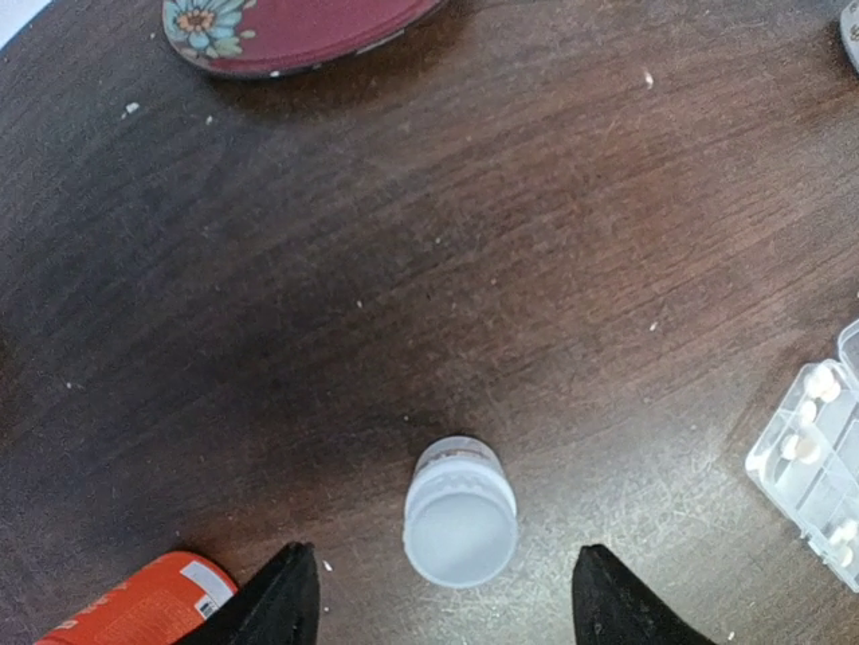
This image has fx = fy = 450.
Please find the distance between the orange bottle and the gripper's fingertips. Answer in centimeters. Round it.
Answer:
Approximately 11 cm
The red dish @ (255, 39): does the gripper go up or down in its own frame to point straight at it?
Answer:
Up
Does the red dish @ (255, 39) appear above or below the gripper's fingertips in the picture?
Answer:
Above
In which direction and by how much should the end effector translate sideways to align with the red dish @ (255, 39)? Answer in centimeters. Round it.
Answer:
Left 9 cm
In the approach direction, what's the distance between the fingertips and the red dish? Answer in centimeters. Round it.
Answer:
Approximately 14 cm
